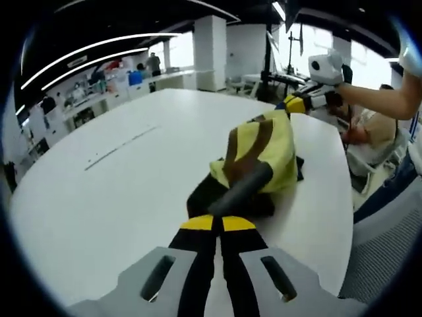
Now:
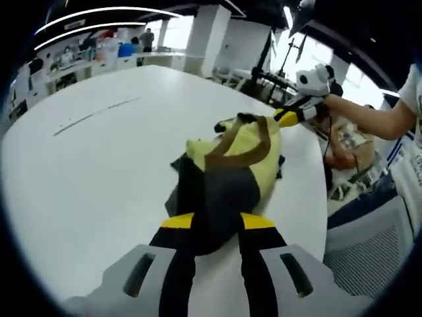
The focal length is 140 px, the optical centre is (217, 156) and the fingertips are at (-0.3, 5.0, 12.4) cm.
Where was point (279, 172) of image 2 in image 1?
[299, 174]
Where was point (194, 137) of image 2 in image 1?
[214, 158]
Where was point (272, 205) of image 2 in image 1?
[295, 209]
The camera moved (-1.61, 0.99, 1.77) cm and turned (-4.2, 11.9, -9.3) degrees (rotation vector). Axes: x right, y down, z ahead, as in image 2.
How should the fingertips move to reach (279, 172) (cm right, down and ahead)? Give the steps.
In image 1: (299, 174)
Lens distortion: too large to triangulate
Depth by eye ≈ 24.8 cm
Right of the camera ≈ 11.9 cm
Down from the camera ≈ 3.1 cm
Offset = (right, down, depth) - fingertips = (11.9, 3.1, 24.8) - (-0.3, 5.0, 12.4) = (12.2, -1.9, 12.4) cm
Is that point where the fingertips would close? no
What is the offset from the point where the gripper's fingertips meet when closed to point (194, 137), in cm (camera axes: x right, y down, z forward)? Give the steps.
In image 1: (214, 158)
Lens distortion: small
With the camera's turn undone = (214, 158) rotated by (4.2, -11.9, 9.3) degrees = (185, 145)
Parallax in x = 185 - 194 = -9 px, too small to triangulate
Depth by eye ≈ 26.9 cm
Right of the camera = (x - centre x) · depth / focal length = (194 - 217) · 26.9 / 140 = -4.4 cm
Down from the camera = (y - centre y) · depth / focal length = (137 - 156) · 26.9 / 140 = -3.7 cm
Offset = (right, down, depth) - fingertips = (-4.4, -3.7, 26.9) - (-0.3, 5.0, 12.4) = (-4.1, -8.7, 14.5) cm
Is that point where the fingertips would close? no
